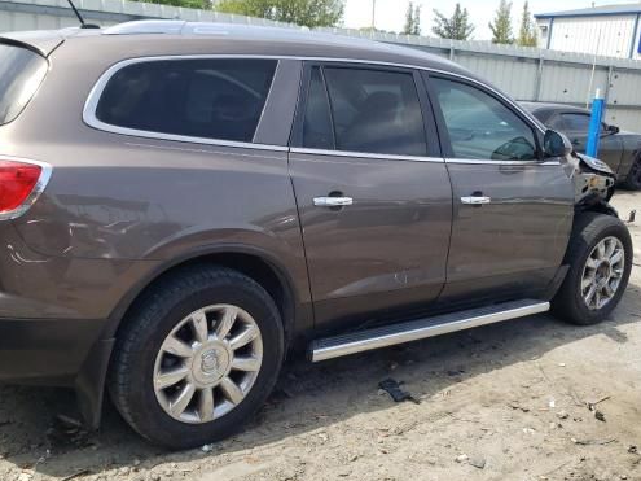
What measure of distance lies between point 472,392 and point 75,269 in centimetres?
237

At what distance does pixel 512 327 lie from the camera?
4951 millimetres

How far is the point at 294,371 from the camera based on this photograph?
3936mm

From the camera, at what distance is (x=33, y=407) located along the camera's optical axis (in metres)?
3.26

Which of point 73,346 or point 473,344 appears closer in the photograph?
point 73,346

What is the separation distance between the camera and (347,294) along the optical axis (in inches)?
135

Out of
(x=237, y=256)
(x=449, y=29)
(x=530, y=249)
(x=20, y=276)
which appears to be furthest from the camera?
(x=449, y=29)

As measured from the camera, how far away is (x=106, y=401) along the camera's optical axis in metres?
3.39

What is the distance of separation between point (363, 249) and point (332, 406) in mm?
866

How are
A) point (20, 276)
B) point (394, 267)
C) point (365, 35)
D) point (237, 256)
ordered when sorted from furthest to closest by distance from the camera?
1. point (365, 35)
2. point (394, 267)
3. point (237, 256)
4. point (20, 276)

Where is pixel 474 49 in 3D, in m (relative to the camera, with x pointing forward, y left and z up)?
(15.31, -3.55, 4.39)

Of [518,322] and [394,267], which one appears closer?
[394,267]

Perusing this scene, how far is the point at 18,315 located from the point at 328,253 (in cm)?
144

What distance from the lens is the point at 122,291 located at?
264cm

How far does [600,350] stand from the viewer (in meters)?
4.62

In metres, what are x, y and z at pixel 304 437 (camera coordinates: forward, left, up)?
(3.22, 0.08, -0.96)

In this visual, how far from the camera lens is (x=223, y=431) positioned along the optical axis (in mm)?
3102

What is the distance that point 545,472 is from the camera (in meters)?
3.11

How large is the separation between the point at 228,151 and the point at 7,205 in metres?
0.97

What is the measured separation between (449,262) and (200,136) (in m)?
1.70

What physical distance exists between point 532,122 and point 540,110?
21.0ft

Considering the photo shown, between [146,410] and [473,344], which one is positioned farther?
[473,344]

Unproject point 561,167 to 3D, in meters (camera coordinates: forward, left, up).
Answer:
(4.52, -1.62, 0.49)
